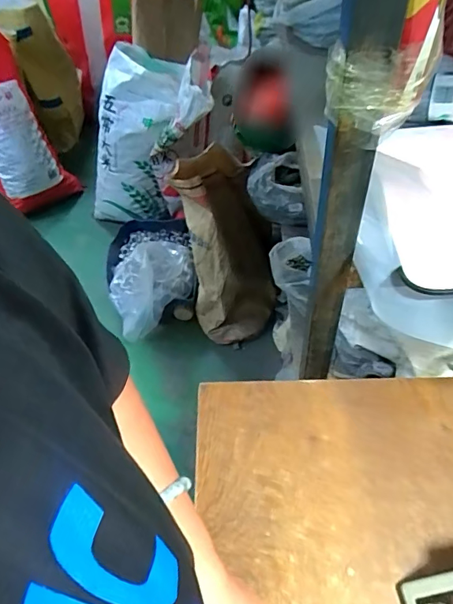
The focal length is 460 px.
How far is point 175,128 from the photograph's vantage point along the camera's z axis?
137.3 centimetres

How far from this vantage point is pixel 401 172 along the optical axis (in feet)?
1.248

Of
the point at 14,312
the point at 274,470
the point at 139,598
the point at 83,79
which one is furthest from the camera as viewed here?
the point at 83,79

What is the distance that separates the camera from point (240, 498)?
492 millimetres

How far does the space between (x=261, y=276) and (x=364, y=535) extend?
0.981m

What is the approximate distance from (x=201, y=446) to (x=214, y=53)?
4.271 feet

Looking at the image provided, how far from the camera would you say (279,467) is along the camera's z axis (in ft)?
1.672

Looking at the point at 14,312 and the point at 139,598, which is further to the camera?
the point at 14,312

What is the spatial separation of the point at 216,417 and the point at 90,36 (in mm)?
1923

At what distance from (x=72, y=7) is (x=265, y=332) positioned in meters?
1.522

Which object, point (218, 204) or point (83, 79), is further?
point (83, 79)

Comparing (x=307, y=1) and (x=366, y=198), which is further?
(x=307, y=1)

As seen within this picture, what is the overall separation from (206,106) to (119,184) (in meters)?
0.505

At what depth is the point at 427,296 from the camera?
45.2 cm

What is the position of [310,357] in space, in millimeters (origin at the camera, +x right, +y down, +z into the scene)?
(116, 76, 632)

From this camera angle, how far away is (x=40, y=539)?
0.478 feet

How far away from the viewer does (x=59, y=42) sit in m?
1.837

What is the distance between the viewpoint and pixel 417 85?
0.338m

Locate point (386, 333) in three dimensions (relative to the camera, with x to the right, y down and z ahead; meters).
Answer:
(0.248, 0.048, 0.710)

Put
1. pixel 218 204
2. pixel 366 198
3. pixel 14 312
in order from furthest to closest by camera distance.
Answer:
pixel 218 204 → pixel 366 198 → pixel 14 312

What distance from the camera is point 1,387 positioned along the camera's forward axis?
6.06 inches

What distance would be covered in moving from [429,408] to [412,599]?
0.664 ft

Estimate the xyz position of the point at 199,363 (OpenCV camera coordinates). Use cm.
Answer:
(-8.5, 19.5, 145.0)
